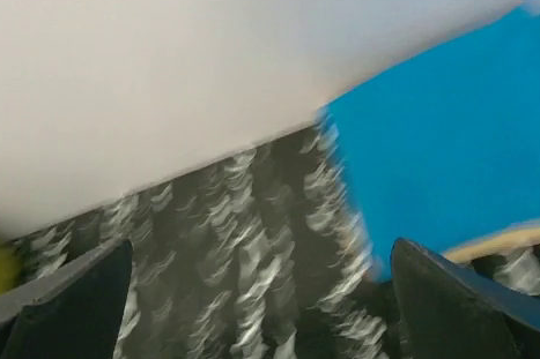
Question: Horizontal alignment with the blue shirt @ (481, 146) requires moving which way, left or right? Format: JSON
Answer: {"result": "right"}

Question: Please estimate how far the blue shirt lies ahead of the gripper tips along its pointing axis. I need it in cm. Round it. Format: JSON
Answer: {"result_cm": 23}

